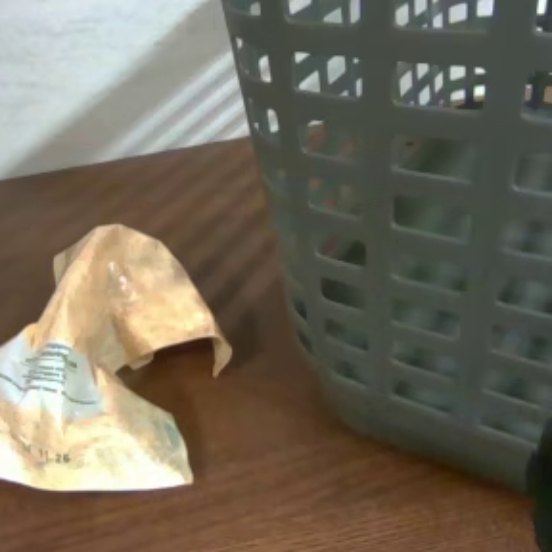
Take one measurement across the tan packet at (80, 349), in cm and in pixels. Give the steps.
True size ≈ 13.7 cm
Opposite edges: (37, 488), (119, 226)
Size in pixels = √((119 - 37)² + (488 - 226)²) = 275 px
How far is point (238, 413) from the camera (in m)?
0.328
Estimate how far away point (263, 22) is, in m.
0.193
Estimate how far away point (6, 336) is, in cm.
40.4
